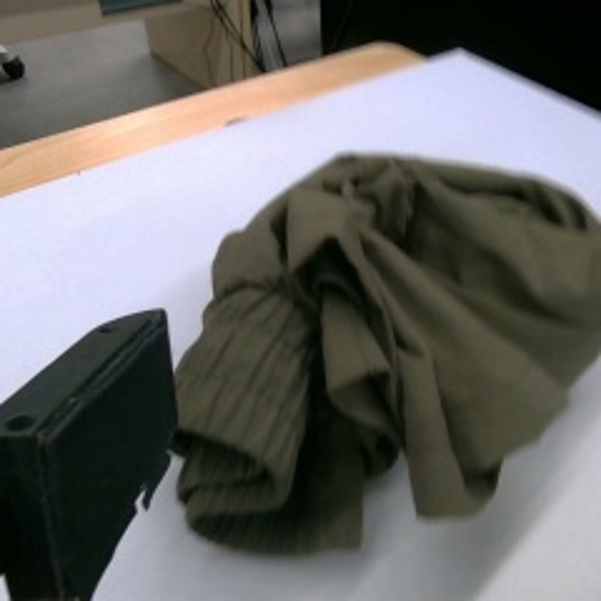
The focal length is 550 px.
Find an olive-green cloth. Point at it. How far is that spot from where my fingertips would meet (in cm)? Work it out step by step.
Where the fingertips would meet: at (394, 336), depth ~ 11.4 cm
Olive-green cloth: at (426, 284), depth ~ 17.0 cm
Forward = object depth - fingertip depth = 17.0 - 11.4 = 5.6 cm
Right of the fingertips ~ 1.5 cm
Down from the fingertips ~ -1.3 cm
Total distance = sqrt(forward**2 + right**2 + down**2) = sqrt(5.6**2 + 1.5**2 + (-1.3)**2) = 5.9 cm
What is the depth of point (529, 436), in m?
0.16
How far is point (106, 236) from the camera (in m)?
0.32
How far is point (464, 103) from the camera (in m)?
0.48
